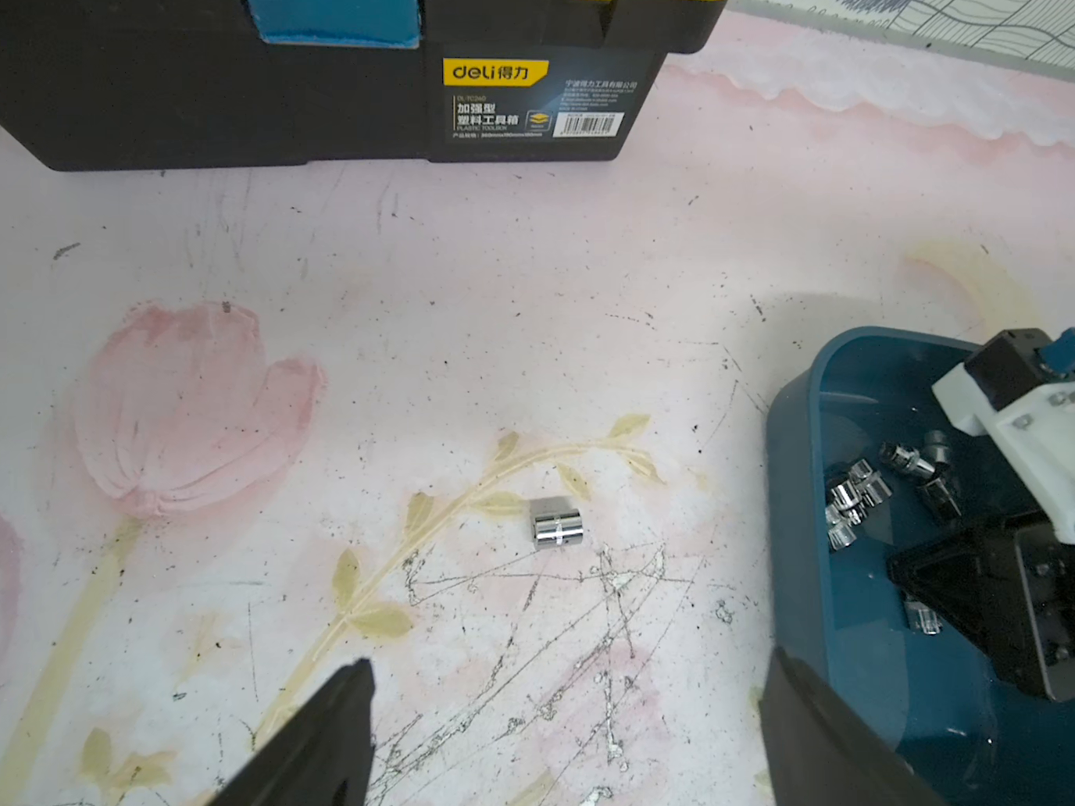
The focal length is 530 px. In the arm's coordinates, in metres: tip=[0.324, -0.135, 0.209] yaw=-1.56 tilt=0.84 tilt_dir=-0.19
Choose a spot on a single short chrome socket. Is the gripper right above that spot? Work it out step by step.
Single short chrome socket: at (557, 523)
Going straight down, the gripper lands at: (494, 634)
Offset right in the image ≈ 0.030 m
Offset up in the image ≈ 0.052 m
Image right, in the arm's axes = (cos(yaw), sin(yaw)) = (cos(-1.56), sin(-1.56)) = (0.011, -1.000)
Image up, in the arm's axes = (-sin(yaw), cos(yaw)) = (1.000, 0.011)
Move = offset right · image right + offset up · image up = 0.030 · (0.011, -1.000) + 0.052 · (1.000, 0.011) = (0.052, -0.029) m
Target = tip + move = (0.324, -0.135) + (0.052, -0.029) = (0.376, -0.164) m
Length of the move = √(0.052² + (-0.029)²) = 0.060 m
Lined up (within 0.02 m)? 0.060 ≥ 0.02, so no
